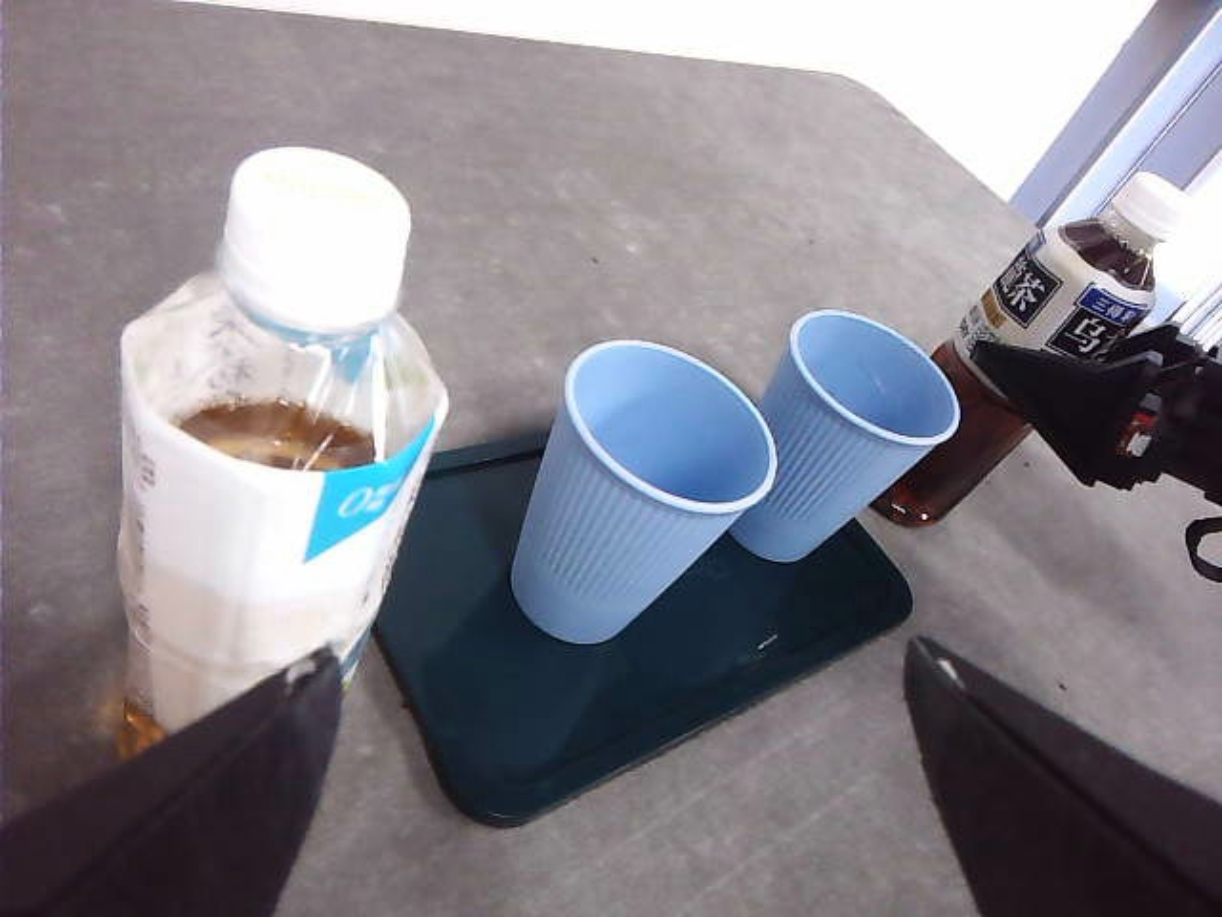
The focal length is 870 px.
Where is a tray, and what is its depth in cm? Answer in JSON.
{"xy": [527, 717], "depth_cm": 33.4}
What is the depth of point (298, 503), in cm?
16.5
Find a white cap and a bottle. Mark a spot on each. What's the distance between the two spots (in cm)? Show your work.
White cap: pixel (312, 249), depth: about 14.6 cm
Bottle: pixel (287, 405), depth: about 16.2 cm
Gap in the image plane: about 2.7 cm
Depth gap = 16.2 - 14.6 = 1.6 cm
Total distance = sqrt(gap in the image plane^2 + depth gap^2) = sqrt(2.7^2 + 1.6^2) = 3.1 cm
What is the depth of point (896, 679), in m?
0.424
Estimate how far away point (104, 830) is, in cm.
7.8
